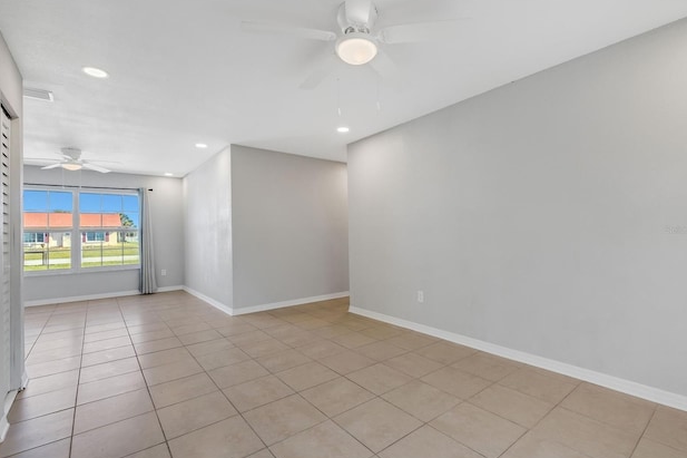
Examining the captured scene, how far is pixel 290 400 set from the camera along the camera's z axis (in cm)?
231

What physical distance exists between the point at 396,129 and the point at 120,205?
19.8 ft

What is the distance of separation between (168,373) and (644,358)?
370 centimetres

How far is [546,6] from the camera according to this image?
1.93m

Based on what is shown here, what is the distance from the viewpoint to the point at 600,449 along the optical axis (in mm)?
1716

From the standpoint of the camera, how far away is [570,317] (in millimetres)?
2553

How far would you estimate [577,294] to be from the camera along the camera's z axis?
8.25ft

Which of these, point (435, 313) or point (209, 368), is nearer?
point (209, 368)

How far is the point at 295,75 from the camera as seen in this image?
2726 mm

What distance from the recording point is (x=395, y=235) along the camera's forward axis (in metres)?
4.07

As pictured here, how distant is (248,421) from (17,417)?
1.57 m

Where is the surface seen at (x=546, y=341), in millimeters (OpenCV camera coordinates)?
(1726, 957, 2697)

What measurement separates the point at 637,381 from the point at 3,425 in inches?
165

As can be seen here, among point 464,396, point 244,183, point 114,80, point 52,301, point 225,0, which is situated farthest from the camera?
point 52,301

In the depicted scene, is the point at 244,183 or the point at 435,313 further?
the point at 244,183

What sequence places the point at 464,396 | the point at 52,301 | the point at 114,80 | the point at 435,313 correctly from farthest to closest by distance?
the point at 52,301, the point at 435,313, the point at 114,80, the point at 464,396

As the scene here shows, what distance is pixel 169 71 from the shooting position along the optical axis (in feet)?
8.63

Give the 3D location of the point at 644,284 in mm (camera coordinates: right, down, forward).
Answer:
(2105, 390, 2207)

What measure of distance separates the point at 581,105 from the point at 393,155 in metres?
2.03

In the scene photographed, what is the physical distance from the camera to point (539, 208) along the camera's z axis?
107 inches

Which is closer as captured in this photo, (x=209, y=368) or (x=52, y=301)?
(x=209, y=368)

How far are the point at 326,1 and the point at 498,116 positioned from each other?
6.40ft

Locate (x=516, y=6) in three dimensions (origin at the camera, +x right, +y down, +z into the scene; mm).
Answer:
(1045, -1346, 1923)
